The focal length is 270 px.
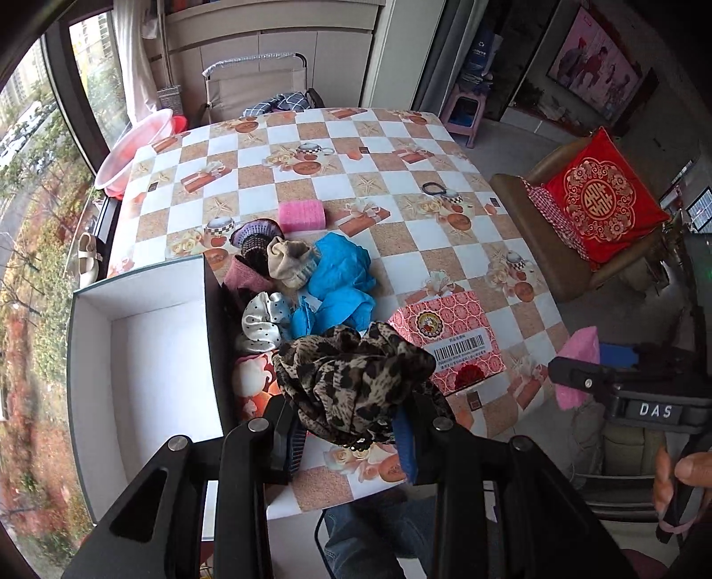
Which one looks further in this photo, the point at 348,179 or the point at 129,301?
the point at 348,179

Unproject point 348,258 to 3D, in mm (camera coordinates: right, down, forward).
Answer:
(-1, -54, 327)

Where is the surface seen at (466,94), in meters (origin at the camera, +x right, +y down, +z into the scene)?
(0.690, -1.238, 1.150)

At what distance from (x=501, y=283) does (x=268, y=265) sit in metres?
0.375

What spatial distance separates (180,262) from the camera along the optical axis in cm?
25.6

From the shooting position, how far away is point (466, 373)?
0.192m

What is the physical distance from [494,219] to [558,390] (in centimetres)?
43.6

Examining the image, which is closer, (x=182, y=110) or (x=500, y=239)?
(x=500, y=239)

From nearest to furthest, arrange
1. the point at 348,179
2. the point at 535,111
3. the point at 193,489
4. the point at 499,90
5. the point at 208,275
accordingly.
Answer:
the point at 193,489 → the point at 208,275 → the point at 348,179 → the point at 499,90 → the point at 535,111

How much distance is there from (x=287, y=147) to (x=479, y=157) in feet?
5.140

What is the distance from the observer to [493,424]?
0.318 m

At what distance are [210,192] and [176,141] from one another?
0.227 metres

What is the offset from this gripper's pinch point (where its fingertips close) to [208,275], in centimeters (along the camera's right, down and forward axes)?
(-15.0, -6.5, 13.1)

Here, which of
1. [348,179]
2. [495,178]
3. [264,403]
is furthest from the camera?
[495,178]

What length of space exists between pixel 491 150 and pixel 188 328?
2.120 m

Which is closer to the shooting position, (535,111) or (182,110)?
(182,110)

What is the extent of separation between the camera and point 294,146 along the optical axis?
0.484 m

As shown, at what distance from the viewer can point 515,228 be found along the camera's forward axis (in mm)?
481

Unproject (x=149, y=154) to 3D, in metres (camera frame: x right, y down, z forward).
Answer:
(-0.456, -0.341, 0.428)

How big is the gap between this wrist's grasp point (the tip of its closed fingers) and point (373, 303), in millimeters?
171

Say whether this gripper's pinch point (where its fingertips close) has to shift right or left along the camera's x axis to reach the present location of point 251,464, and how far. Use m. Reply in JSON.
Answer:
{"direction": "left", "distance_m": 0.025}

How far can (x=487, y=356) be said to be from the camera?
20.0 cm

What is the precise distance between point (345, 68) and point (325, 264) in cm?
143.8

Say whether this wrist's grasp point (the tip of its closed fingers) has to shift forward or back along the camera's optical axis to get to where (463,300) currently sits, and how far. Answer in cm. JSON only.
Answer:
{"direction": "forward", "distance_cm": 8.8}

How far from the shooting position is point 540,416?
89.6 cm

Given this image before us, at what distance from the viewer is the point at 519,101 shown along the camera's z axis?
1.551 m

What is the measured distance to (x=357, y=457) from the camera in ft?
0.938
